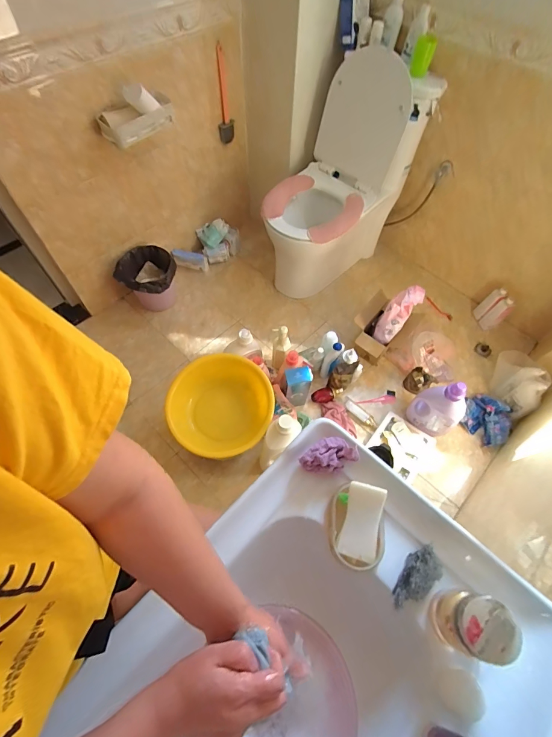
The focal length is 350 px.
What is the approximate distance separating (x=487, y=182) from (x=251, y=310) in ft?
3.725

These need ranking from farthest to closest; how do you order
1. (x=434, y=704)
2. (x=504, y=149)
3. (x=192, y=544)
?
(x=504, y=149) → (x=434, y=704) → (x=192, y=544)

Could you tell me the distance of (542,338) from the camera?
150.3 cm

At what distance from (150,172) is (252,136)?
22.22 inches

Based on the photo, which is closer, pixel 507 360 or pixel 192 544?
pixel 192 544

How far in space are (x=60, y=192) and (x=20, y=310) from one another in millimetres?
1290

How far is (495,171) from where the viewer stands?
1.387m

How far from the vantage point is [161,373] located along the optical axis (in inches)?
61.96

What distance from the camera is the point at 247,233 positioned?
195.4 cm

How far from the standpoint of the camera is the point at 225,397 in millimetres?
1317

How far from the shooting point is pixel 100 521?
30.1cm

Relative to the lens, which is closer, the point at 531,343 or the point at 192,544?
the point at 192,544

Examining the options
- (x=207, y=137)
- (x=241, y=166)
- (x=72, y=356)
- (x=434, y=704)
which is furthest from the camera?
(x=241, y=166)

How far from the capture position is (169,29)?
119.1 cm

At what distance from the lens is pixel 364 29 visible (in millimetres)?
1311

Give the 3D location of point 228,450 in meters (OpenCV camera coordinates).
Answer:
(-0.157, 0.267, 1.142)

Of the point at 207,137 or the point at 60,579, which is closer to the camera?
the point at 60,579

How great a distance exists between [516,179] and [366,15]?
82.9 centimetres

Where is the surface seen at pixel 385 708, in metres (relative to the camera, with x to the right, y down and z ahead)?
(0.154, 0.475, 0.488)

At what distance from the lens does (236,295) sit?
178.7 cm

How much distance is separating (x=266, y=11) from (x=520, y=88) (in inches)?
41.25

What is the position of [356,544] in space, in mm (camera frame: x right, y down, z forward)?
(122, 268, 530)

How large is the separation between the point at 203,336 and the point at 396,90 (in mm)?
1207
